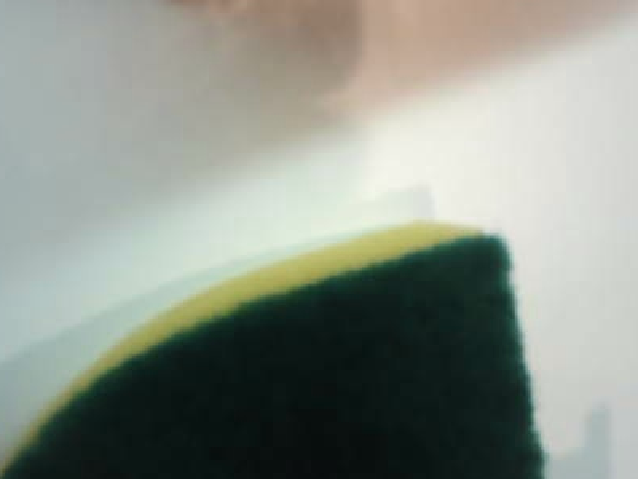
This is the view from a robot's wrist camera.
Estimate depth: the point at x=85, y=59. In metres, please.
Approx. 0.093 m
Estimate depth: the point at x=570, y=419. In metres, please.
Approx. 0.139 m
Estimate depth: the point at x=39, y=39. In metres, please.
Approx. 0.090 m
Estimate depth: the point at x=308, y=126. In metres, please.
Approx. 0.109 m
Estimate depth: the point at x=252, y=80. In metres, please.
Approx. 0.104 m
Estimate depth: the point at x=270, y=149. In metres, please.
Approx. 0.106 m
